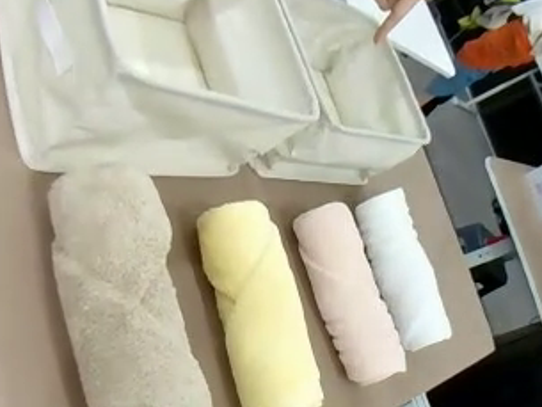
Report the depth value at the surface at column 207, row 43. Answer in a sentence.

The depth is 73.2 centimeters.

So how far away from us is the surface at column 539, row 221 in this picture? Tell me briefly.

Roughly 222.5 centimeters.

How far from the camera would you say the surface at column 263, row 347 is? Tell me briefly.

Roughly 56.5 centimeters.

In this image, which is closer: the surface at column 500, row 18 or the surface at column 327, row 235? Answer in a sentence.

The nearer one is the surface at column 327, row 235.

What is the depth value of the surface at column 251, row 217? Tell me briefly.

Approximately 60.8 centimeters.

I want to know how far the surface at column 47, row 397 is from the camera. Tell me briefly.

Looks like 44.3 centimeters.

